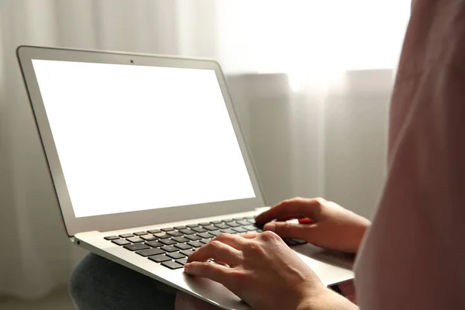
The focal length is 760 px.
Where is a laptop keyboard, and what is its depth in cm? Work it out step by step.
Pixel: (184, 239)
Edges: (106, 239), (304, 241)
Apparent size = √((304 - 106)² + (241 - 239)²) = 198 px
Real size ≈ 20.6 cm
Depth = focal length × real size / apparent size = 760 × 20.6 / 198 = 79.1 cm
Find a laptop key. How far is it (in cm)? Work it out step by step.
Pixel: (150, 252)
Edges: (136, 253), (164, 251)
Apparent size = √((164 - 136)² + (253 - 251)²) = 28 px
Real size ≈ 2.7 cm
Depth = focal length × real size / apparent size = 760 × 2.7 / 28 = 73.3 cm
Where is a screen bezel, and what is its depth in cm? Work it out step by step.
Pixel: (130, 215)
Edges: (16, 53), (244, 211)
Apparent size = √((244 - 16)² + (211 - 53)²) = 277 px
Real size ≈ 31.3 cm
Depth = focal length × real size / apparent size = 760 × 31.3 / 277 = 85.9 cm
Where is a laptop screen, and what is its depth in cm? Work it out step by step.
Pixel: (141, 136)
Edges: (43, 103), (249, 177)
Apparent size = √((249 - 43)² + (177 - 103)²) = 219 px
Real size ≈ 26.2 cm
Depth = focal length × real size / apparent size = 760 × 26.2 / 219 = 90.9 cm
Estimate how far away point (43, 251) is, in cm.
111.1
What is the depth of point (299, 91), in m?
1.202
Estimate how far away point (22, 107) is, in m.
1.081
